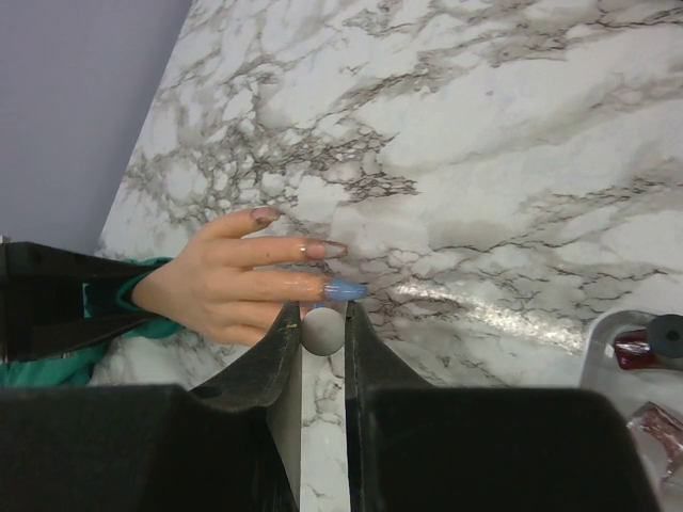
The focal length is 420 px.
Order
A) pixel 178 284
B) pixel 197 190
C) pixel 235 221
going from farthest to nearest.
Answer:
pixel 197 190 → pixel 178 284 → pixel 235 221

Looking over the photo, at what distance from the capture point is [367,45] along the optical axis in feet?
1.23

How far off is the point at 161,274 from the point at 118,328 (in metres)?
0.05

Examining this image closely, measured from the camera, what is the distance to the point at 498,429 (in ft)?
0.12

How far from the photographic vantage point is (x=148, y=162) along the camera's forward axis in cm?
61.2

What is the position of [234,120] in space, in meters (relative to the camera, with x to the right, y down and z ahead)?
(-0.128, -0.161, 0.486)

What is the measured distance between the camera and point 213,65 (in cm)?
56.2

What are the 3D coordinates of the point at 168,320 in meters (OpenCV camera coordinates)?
(-0.156, 0.055, 0.369)

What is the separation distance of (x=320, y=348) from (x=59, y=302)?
0.25m

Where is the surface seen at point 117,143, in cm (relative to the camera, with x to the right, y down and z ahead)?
(-37.2, -18.8, 68.2)

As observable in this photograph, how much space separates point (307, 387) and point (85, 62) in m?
0.62

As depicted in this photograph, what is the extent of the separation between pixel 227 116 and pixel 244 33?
0.401 ft

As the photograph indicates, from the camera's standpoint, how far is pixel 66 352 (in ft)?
0.92

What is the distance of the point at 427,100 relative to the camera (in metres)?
0.31

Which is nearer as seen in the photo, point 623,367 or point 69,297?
point 623,367

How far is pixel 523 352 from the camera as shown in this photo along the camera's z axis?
0.739 feet

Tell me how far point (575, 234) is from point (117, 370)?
50.9cm

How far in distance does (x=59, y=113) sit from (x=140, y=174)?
0.15 metres

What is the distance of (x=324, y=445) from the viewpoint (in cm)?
28.8

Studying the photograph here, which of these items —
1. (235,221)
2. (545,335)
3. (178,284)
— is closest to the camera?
(545,335)

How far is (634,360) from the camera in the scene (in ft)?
0.55

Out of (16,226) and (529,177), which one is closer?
(529,177)

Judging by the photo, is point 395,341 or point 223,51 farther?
point 223,51
